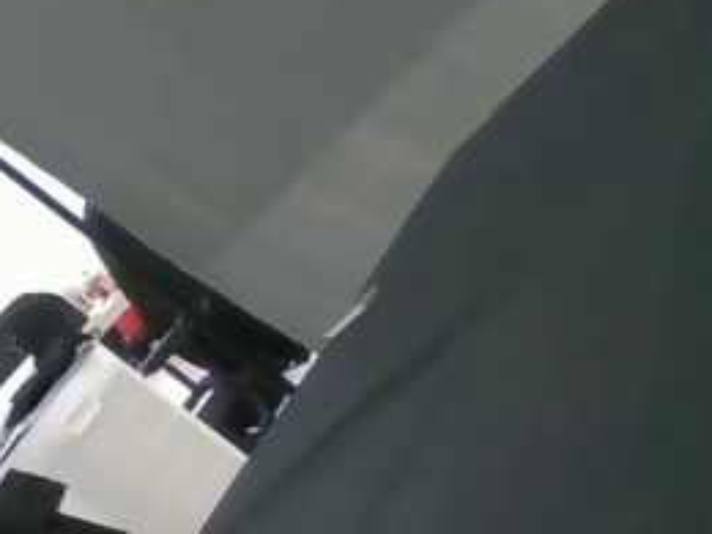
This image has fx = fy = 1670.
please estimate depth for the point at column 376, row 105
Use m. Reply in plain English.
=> It's roughly 2.1 m from the lens.
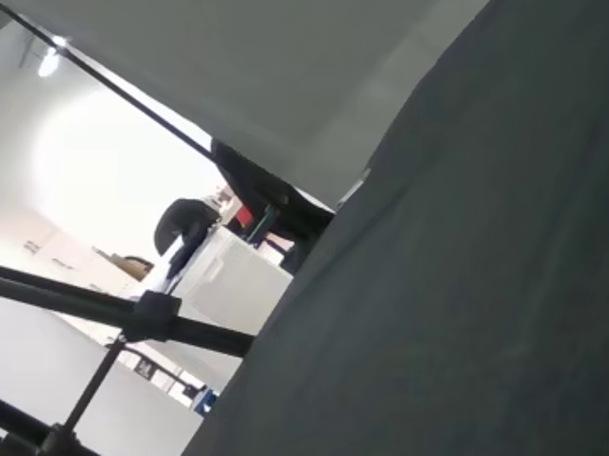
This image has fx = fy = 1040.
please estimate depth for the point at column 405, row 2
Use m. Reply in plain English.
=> It's roughly 1.9 m from the lens.
